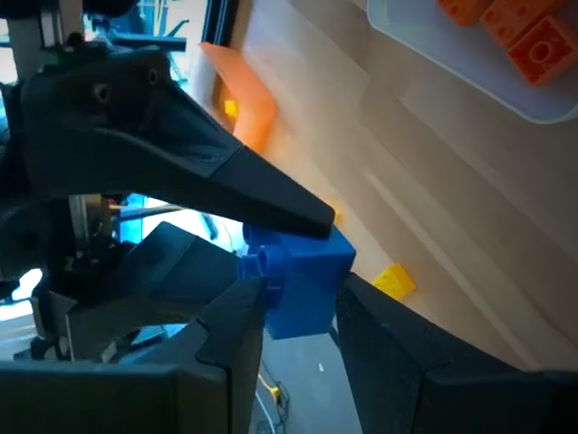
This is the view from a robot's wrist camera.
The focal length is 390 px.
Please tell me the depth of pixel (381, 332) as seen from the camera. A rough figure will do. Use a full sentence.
Along the camera's viewing axis, pixel (381, 332) is 7 cm out.

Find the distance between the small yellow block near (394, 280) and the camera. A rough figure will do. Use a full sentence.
Measured from the camera, the small yellow block near (394, 280) is 43 cm away.

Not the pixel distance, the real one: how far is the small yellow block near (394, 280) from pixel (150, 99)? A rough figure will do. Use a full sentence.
The Euclidean distance from the small yellow block near (394, 280) to pixel (150, 99) measures 36 cm.

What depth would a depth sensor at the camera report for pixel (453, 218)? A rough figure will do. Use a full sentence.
The camera is separated from pixel (453, 218) by 38 cm.

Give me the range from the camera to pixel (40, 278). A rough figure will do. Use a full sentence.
Pixel (40, 278) is at a depth of 14 cm.

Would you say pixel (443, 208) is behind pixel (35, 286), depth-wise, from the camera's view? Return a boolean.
True

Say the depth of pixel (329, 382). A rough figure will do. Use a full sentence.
Seen from the camera, pixel (329, 382) lies at a depth of 204 cm.

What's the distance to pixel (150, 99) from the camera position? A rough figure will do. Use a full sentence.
Along the camera's viewing axis, pixel (150, 99) is 13 cm out.

